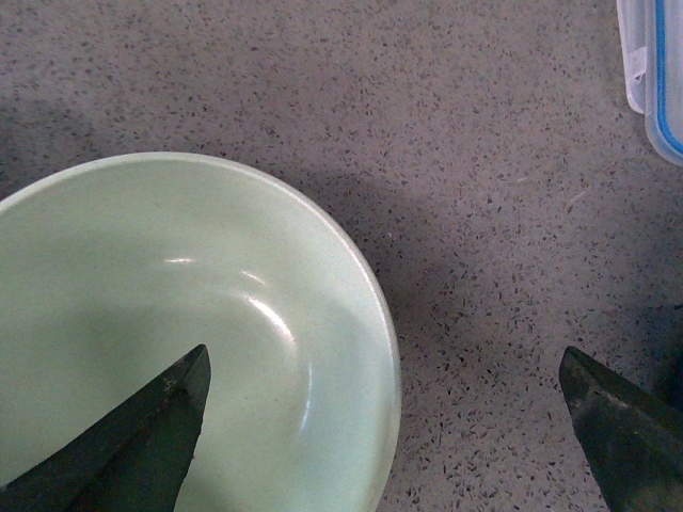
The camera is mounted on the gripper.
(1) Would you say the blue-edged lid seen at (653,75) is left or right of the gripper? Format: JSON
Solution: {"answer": "right"}
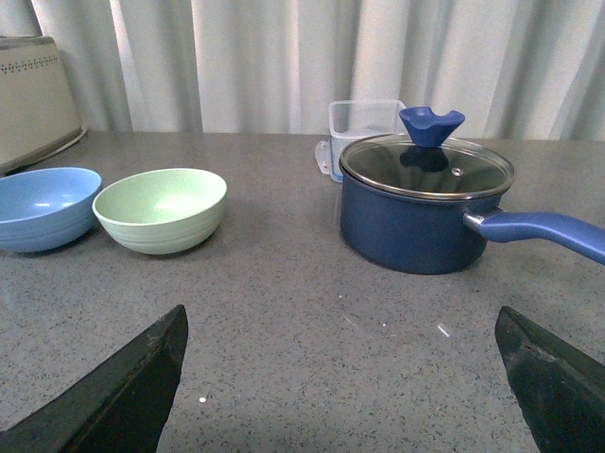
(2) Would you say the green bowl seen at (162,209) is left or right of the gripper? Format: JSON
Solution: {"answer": "left"}
